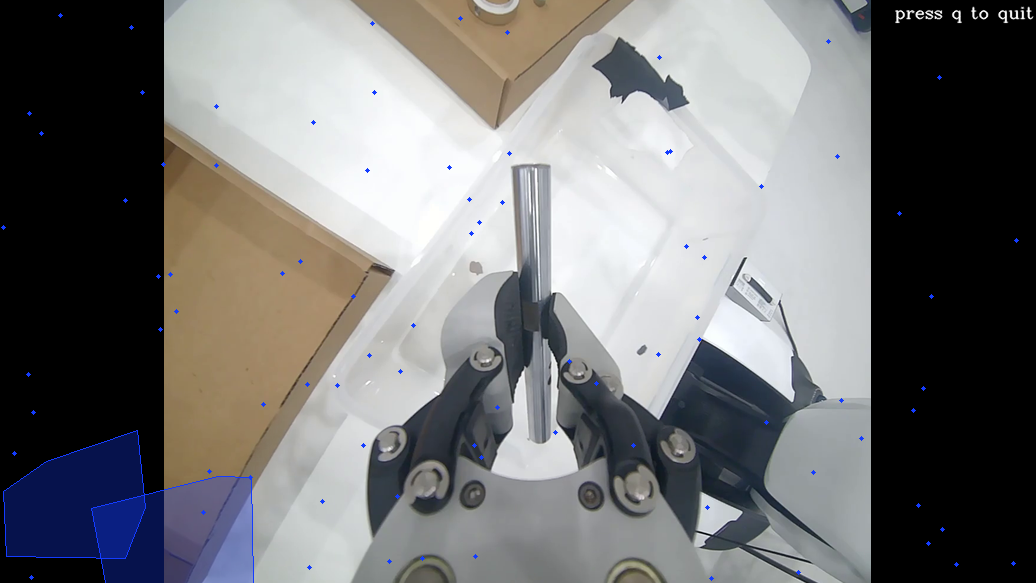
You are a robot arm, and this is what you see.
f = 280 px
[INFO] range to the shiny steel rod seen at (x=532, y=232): 4.5 in
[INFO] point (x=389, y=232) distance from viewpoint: 9.7 in
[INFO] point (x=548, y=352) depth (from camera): 5.4 in
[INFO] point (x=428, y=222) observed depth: 10.0 in
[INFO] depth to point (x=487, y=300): 4.2 in
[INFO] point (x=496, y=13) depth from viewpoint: 10.3 in
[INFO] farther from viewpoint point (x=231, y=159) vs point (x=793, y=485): point (x=793, y=485)
